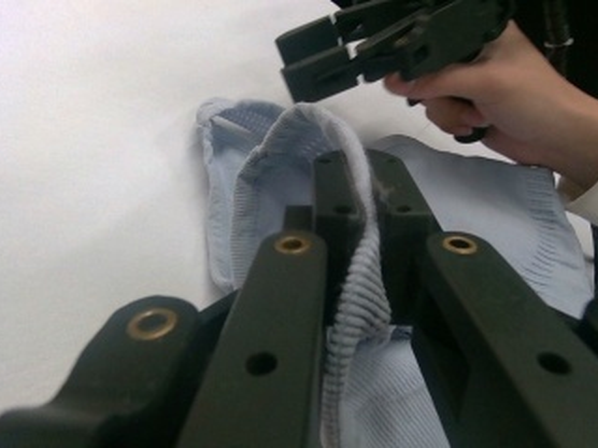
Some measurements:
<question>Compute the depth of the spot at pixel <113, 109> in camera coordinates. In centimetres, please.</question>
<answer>23.9 centimetres</answer>
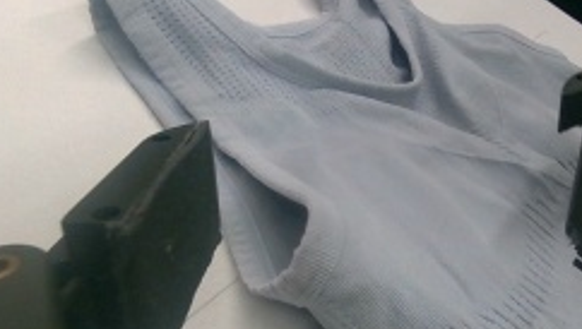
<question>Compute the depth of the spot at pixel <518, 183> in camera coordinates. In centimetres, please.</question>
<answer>26.3 centimetres</answer>
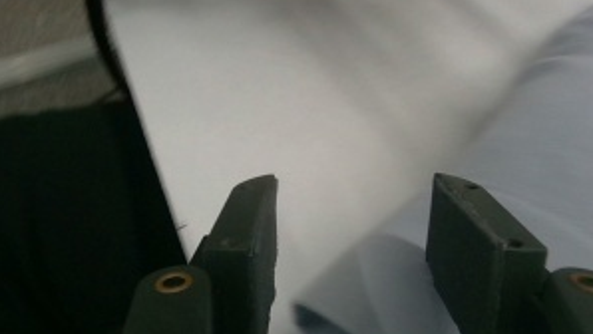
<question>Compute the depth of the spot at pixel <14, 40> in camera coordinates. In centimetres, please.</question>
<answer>124.9 centimetres</answer>
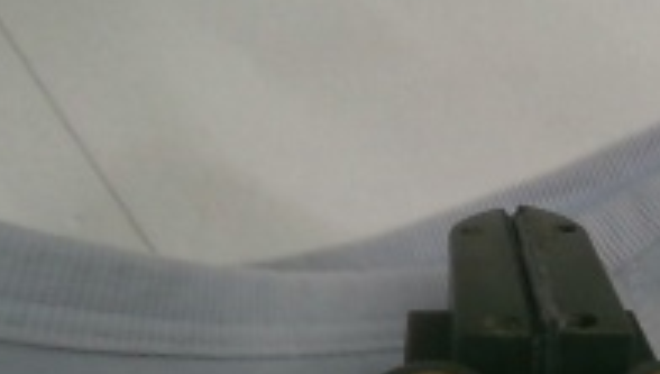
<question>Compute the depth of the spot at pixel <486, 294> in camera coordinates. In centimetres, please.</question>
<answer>8.5 centimetres</answer>
